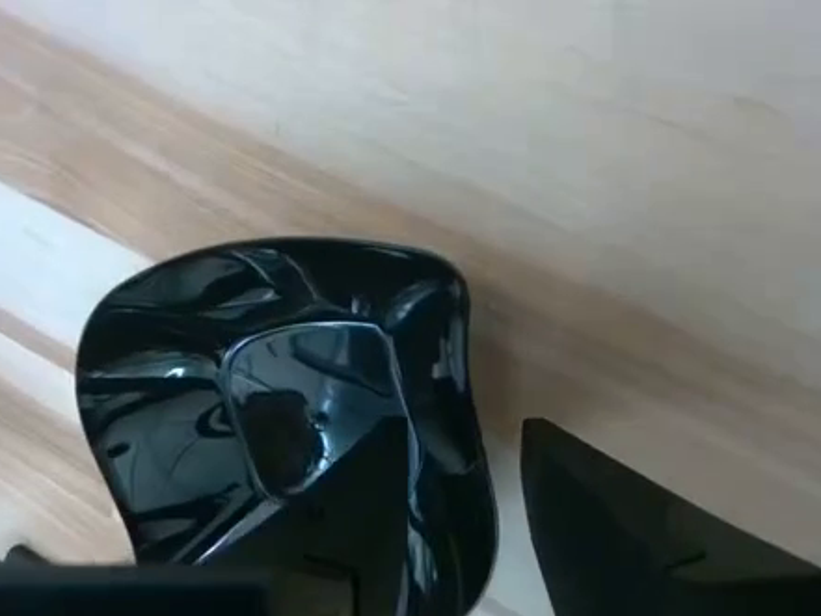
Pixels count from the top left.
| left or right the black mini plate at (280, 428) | Left |
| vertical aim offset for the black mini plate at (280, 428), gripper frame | Up by 0.1 cm |
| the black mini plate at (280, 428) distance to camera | 11.2 cm |
